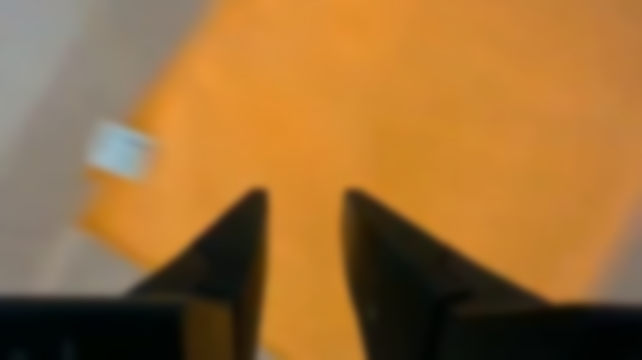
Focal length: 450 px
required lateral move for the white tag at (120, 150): left
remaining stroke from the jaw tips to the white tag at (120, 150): 9.8cm
